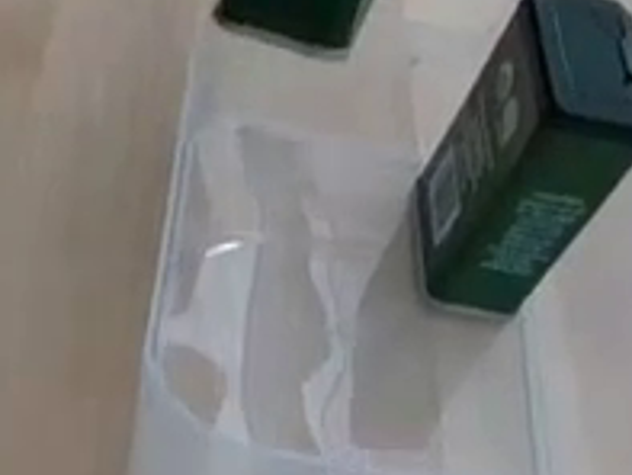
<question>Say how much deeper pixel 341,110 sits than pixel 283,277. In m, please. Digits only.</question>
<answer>0.063</answer>
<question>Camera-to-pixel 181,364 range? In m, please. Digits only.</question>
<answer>0.311</answer>
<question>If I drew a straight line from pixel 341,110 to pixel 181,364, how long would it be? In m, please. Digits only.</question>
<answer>0.137</answer>
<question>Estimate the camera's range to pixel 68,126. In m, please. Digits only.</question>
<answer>0.363</answer>
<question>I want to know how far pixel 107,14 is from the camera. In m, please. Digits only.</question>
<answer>0.409</answer>
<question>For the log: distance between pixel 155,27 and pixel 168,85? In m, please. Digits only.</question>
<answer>0.032</answer>
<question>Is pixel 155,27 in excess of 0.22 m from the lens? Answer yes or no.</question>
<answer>yes</answer>
